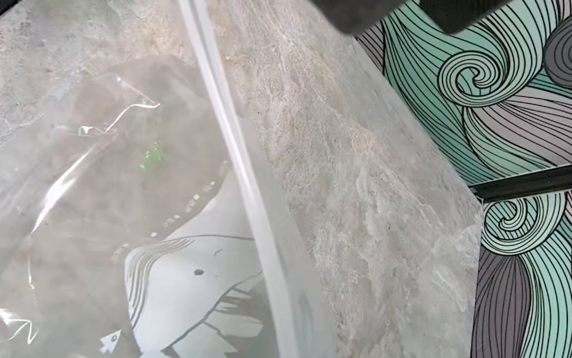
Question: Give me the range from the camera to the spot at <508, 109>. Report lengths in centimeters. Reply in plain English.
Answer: 65.4 cm, roughly.

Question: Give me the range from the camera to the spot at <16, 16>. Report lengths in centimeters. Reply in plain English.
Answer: 29.9 cm, roughly.

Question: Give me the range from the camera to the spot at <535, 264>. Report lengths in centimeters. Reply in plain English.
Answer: 67.8 cm, roughly.

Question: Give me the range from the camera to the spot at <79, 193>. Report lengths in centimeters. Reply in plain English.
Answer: 29.6 cm, roughly.

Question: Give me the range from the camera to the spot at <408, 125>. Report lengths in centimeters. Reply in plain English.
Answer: 64.3 cm, roughly.

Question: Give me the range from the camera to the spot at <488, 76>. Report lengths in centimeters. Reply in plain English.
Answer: 62.3 cm, roughly.

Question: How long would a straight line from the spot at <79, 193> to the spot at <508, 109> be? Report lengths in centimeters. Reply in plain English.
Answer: Just about 64.7 cm.

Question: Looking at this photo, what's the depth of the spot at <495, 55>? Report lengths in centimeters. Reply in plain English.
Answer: It's 59.2 cm away.

